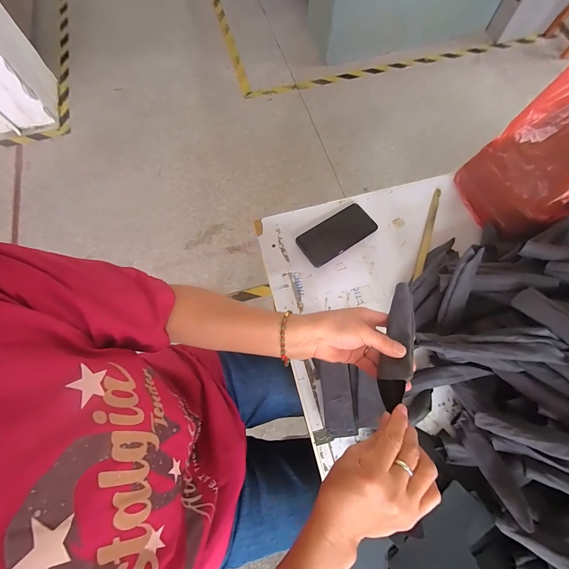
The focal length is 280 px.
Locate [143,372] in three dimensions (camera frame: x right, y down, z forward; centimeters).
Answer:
(-15.1, 9.4, 29.6)

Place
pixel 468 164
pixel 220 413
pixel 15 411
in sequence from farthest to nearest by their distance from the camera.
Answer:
pixel 468 164, pixel 220 413, pixel 15 411

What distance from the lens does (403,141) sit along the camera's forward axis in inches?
70.40

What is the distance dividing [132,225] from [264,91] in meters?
1.264

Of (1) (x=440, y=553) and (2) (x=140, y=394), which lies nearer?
(2) (x=140, y=394)

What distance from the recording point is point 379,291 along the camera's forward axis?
0.544 meters

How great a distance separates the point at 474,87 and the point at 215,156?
5.764 ft

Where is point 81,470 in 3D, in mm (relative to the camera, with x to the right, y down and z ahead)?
(-149, 136, 202)

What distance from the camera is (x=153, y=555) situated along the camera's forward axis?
22.8cm

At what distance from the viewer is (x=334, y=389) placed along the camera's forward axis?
459 mm

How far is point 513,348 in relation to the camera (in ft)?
1.246

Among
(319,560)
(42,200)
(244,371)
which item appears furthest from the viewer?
(42,200)

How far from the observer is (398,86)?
6.115 ft

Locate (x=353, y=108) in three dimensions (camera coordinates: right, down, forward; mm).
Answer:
(452, -1150, 1809)

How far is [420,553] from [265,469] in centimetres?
26.0

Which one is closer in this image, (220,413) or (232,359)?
(220,413)

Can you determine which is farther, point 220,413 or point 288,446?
point 288,446

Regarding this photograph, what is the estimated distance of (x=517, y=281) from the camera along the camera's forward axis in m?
0.428

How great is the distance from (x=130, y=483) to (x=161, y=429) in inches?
2.03

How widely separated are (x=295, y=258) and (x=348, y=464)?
375mm

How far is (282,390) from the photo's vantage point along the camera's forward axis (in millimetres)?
529

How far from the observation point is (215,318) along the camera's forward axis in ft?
1.183

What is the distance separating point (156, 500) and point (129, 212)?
165.9 cm
